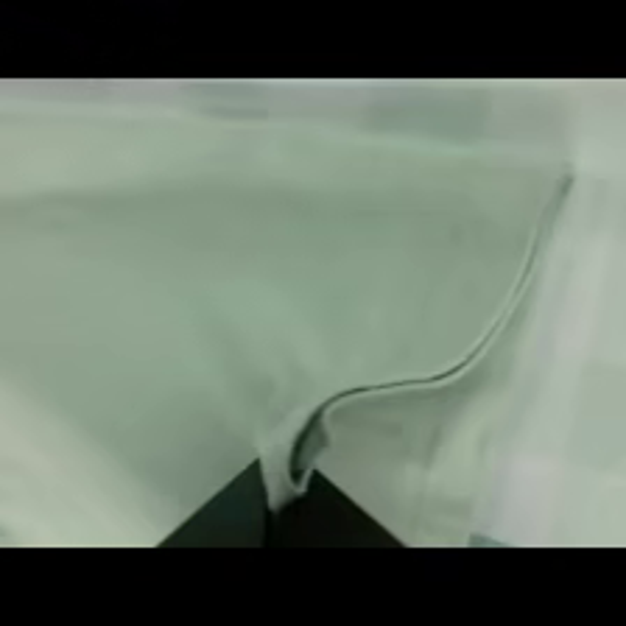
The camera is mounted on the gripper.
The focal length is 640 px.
[INFO] true distance pixel (565, 532) to pixel (210, 512): 15.6 cm
[INFO] farther from camera (pixel (163, 261) vs pixel (210, 512)): pixel (163, 261)
[INFO] depth reading for pixel (308, 515): 14.8 cm
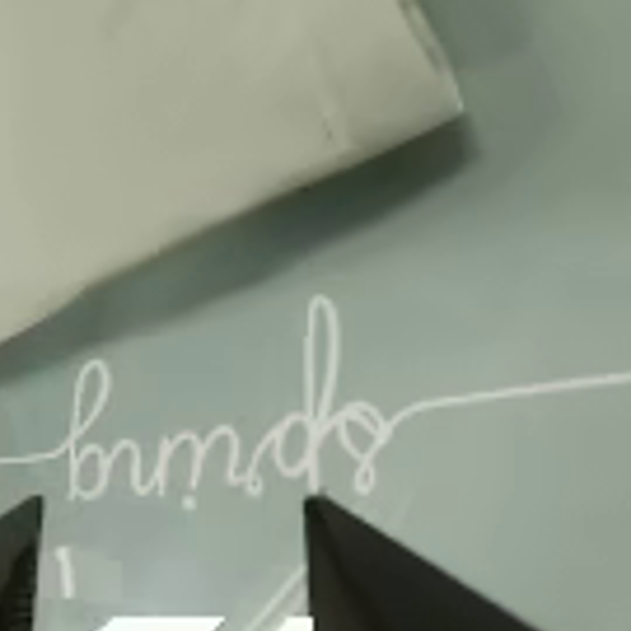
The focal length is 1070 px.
[INFO] true distance pixel (362, 614) to pixel (553, 133): 9.7 cm
[INFO] farther from camera (pixel (366, 306) vs pixel (30, 455)): pixel (30, 455)
[INFO] depth reading for pixel (376, 109): 20.0 cm
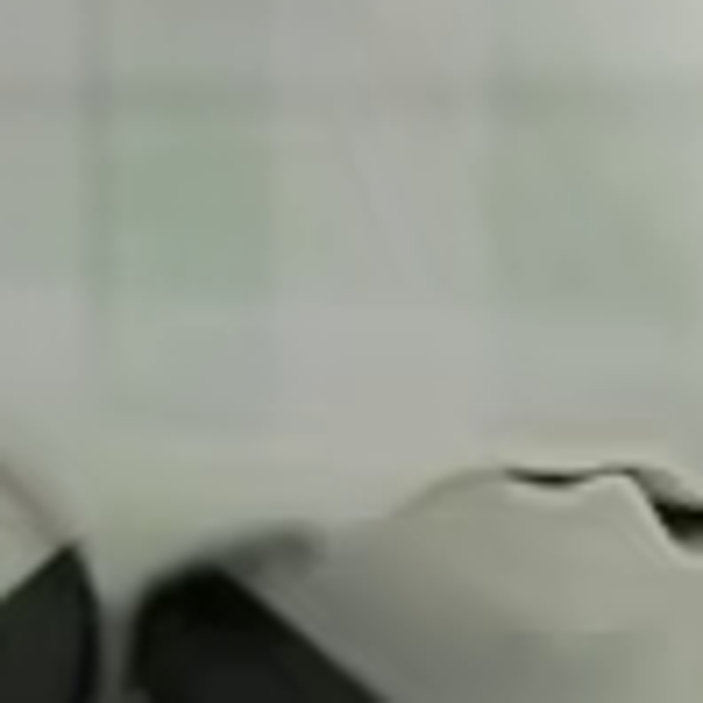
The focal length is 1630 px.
[INFO] true distance pixel (237, 46) to pixel (656, 415): 10.4 cm
[INFO] farther from camera (pixel (379, 237) vs pixel (53, 585)): pixel (379, 237)
[INFO] depth reading for pixel (656, 415): 30.8 cm
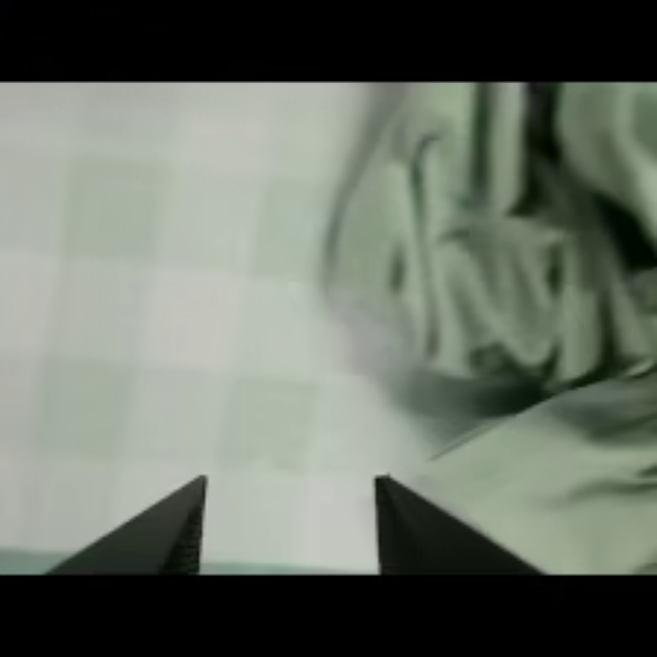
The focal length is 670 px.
[INFO] true distance pixel (456, 303) to pixel (558, 227): 5.4 cm
[INFO] depth reading for pixel (347, 218): 30.4 cm
